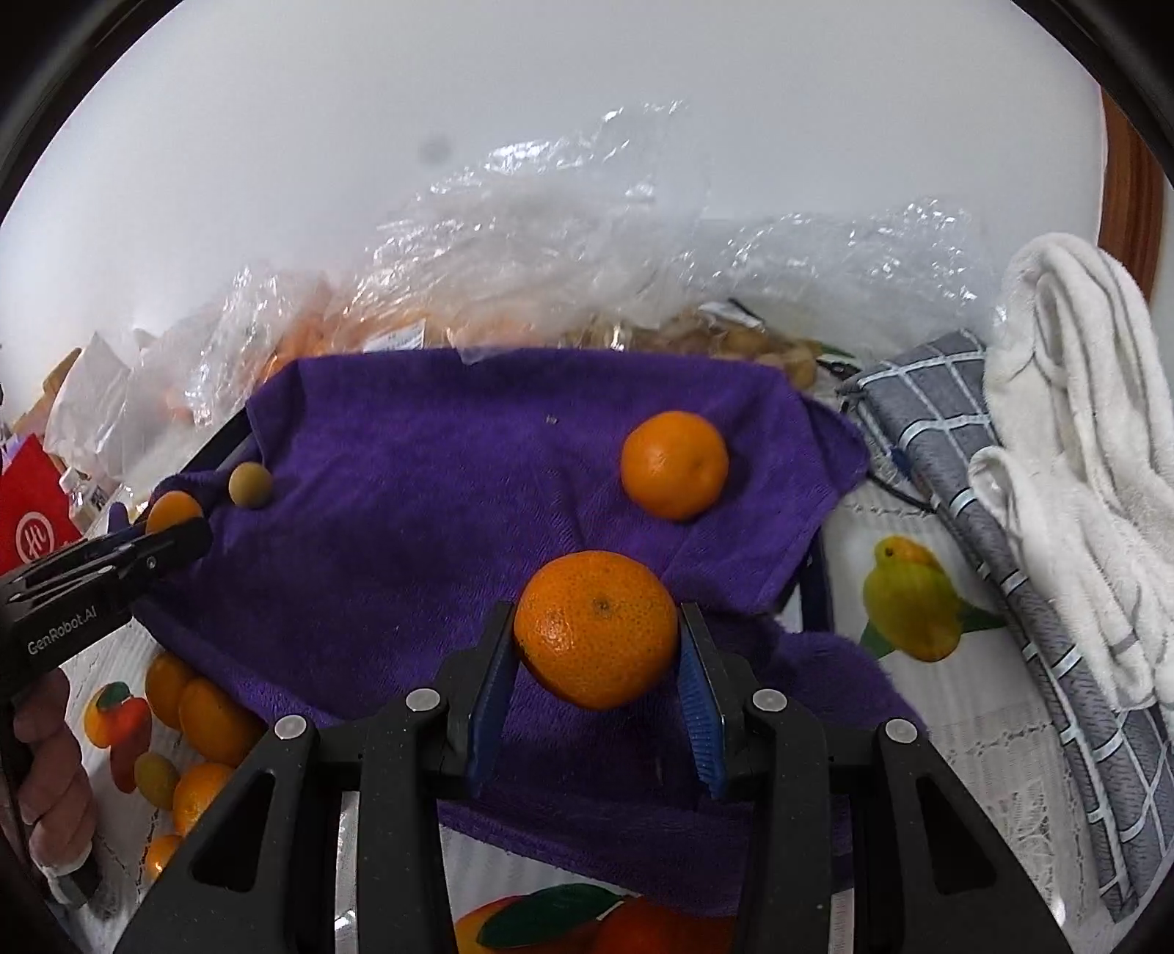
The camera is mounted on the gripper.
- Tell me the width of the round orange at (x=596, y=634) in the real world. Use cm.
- About 4 centimetres, judging by the image.
